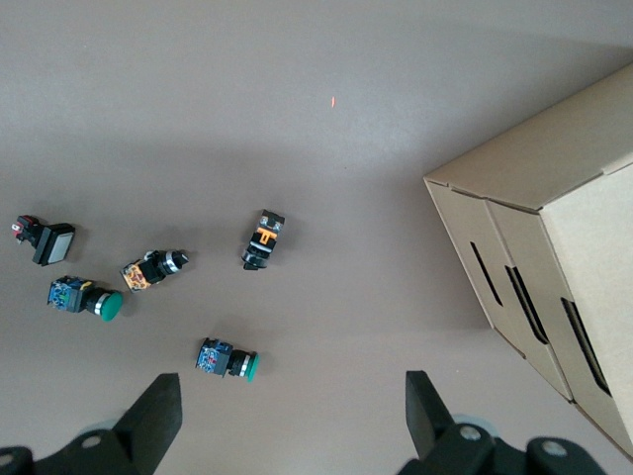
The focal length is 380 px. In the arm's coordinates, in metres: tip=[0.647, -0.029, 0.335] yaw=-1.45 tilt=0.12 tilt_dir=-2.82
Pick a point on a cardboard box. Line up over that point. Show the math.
Cardboard box: pixel (535, 205)
Going straight down, the gripper lands at: (301, 225)
Offset right in the image ≈ 0.157 m
Offset up in the image ≈ 0.057 m
Image right, in the arm's axes = (cos(yaw), sin(yaw)) = (cos(-1.45), sin(-1.45)) = (0.121, -0.993)
Image up, in the arm's axes = (-sin(yaw), cos(yaw)) = (0.993, 0.121)
Move = offset right * image right + offset up * image up = 0.157 * (0.121, -0.993) + 0.057 * (0.993, 0.121) = (0.076, -0.149) m
New position = tip + move = (0.647, -0.029) + (0.076, -0.149) = (0.723, -0.178) m
Length of the move = sqrt(0.076^2 + (-0.149)^2) = 0.167 m
Lined up before the move (within 0.02 m)? 0.167 >= 0.02, so no
